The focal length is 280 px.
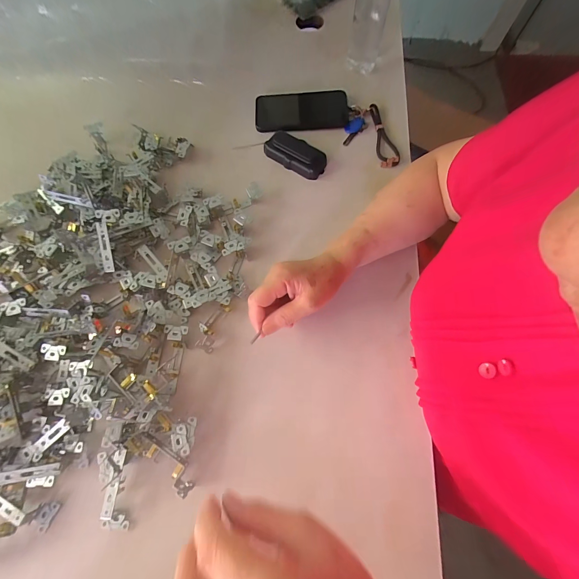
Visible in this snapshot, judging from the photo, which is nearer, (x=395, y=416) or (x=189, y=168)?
(x=395, y=416)

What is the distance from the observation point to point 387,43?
0.542 meters

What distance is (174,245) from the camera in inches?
16.03

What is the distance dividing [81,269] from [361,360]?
0.405 metres

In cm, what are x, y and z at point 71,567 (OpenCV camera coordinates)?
(-24.8, 31.6, 32.2)

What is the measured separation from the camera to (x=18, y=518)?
0.314m

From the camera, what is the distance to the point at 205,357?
1.264 ft

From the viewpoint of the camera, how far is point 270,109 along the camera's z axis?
20.89 inches

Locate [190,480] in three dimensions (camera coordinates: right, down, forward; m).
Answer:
(-0.120, 0.231, 0.341)

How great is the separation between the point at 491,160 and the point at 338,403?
319 mm

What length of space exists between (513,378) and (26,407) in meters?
0.533

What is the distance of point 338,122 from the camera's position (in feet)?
1.691

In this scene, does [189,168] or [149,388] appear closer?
[149,388]

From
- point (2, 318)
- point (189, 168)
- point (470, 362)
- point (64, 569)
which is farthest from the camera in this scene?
point (189, 168)

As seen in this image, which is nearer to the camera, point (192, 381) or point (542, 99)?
point (542, 99)

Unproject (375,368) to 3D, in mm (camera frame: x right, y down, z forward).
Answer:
(114, 105, 376)

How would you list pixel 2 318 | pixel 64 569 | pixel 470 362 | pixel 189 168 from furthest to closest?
1. pixel 189 168
2. pixel 2 318
3. pixel 64 569
4. pixel 470 362

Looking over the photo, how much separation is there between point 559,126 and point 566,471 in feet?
0.786

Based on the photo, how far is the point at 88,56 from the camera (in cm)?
45.1

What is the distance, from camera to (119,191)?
43.5 cm

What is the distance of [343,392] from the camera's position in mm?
372

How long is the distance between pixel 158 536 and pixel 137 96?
0.664 meters

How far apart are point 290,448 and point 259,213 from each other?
340 millimetres
